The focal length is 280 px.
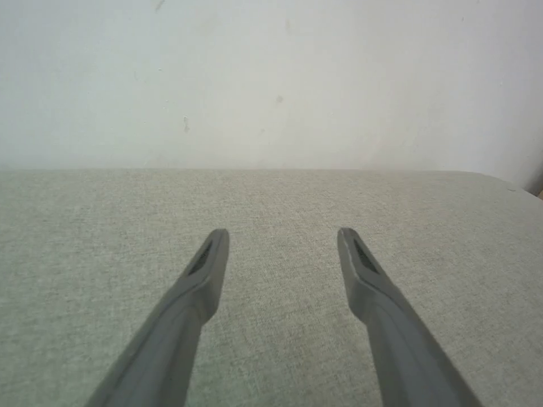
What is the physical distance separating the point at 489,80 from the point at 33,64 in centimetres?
72.6

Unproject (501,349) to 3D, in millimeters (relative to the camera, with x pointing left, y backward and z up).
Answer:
(-125, -140, -80)

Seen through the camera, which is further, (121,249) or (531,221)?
(531,221)

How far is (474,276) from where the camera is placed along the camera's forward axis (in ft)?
0.605

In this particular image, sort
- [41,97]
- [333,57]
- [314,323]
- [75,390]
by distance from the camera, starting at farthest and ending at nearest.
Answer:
[333,57] → [41,97] → [314,323] → [75,390]

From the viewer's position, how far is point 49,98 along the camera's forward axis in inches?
12.61

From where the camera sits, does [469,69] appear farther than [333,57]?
Yes

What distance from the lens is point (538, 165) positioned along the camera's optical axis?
0.774 metres

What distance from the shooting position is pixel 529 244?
23.0cm

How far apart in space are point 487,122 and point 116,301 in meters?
0.751

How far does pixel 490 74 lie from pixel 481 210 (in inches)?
16.11

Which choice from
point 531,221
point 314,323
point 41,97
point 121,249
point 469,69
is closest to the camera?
point 314,323

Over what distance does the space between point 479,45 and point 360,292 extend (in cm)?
59.9

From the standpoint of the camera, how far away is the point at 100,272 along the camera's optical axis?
15.2cm

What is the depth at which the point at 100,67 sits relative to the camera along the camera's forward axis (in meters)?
0.317

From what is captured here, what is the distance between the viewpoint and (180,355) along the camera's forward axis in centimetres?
6.7

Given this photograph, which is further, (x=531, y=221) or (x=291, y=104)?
(x=291, y=104)

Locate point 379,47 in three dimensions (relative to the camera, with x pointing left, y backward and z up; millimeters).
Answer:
(-162, -400, 237)

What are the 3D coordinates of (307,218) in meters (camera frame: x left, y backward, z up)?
(-0.028, -0.216, -0.012)

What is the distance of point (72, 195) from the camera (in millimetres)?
208

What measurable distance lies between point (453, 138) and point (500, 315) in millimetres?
536

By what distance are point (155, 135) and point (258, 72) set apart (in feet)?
0.532

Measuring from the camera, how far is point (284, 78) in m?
0.386
